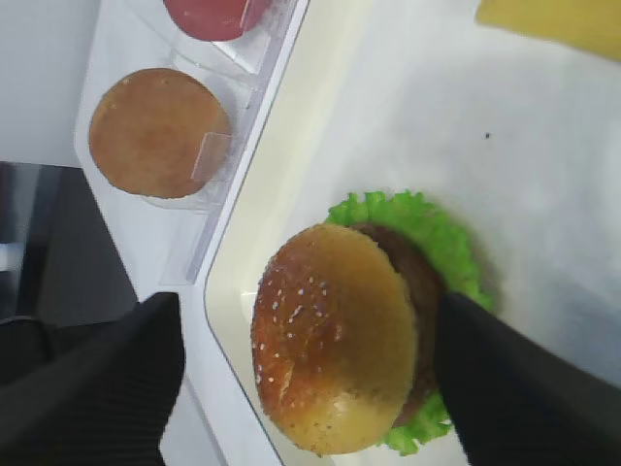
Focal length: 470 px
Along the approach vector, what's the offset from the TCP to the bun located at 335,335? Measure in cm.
3.9
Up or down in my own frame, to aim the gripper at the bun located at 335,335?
down
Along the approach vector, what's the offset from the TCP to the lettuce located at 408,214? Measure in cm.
9.6
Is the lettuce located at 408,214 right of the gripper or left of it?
right
